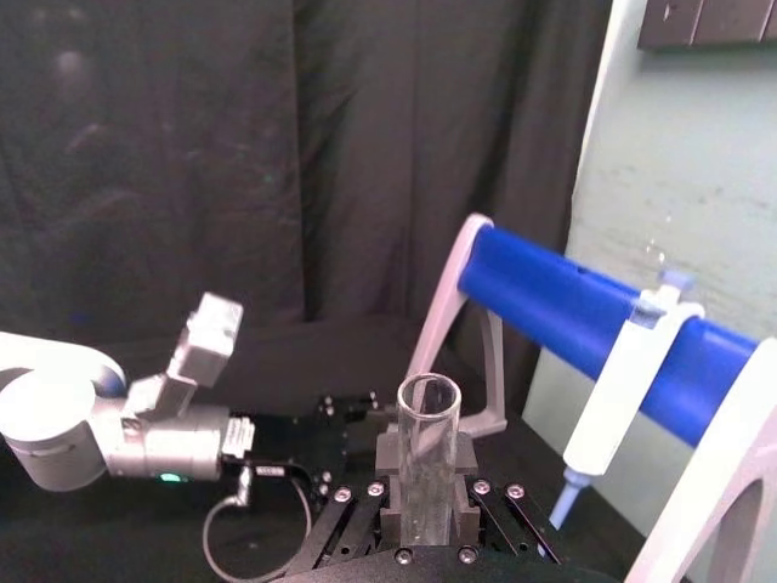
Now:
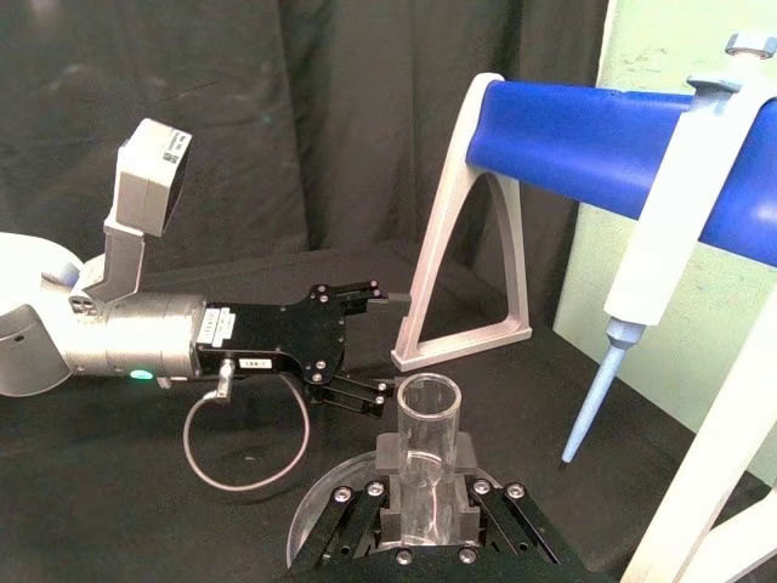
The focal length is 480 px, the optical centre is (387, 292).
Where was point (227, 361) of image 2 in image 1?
[246, 469]
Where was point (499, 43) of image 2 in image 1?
[490, 148]
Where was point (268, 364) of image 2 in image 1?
[281, 472]
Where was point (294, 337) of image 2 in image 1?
[304, 449]
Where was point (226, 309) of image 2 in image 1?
[246, 419]
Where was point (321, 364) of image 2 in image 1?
[327, 476]
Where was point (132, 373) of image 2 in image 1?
[163, 476]
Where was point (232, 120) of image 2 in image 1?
[245, 206]
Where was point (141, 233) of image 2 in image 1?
[195, 383]
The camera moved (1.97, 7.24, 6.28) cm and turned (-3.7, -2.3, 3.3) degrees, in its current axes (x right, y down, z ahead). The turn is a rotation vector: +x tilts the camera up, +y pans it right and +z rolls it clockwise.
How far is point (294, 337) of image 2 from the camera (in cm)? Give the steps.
Same point in image 1: (304, 449)
Lens distortion: small
With the camera's turn undone = (304, 449) rotated by (3.7, 2.3, -3.3) degrees = (333, 418)
Parallax in y = 418 - 337 = 81 px
Pixels from centre = 418 - 292 = 126 px
Depth = (focal length · move down - pixels from centre · move ahead) / parallax = (480 · 7.24 - 126 · 6.28) / 81 = (3475.2 - 791.28) / 81 = 2683.92 / 81 = 33.1 cm
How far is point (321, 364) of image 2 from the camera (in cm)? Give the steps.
Same point in image 1: (327, 476)
Lens distortion: small
With the camera's turn undone = (327, 476) rotated by (3.7, 2.3, -3.3) degrees = (357, 443)
Parallax in y = 443 - 364 = 79 px
Pixels from centre = 443 - 292 = 151 px
Depth = (focal length · move down - pixels from centre · move ahead) / parallax = (480 · 7.24 - 151 · 6.28) / 79 = (3475.2 - 948.28) / 79 = 2526.92 / 79 = 32.0 cm
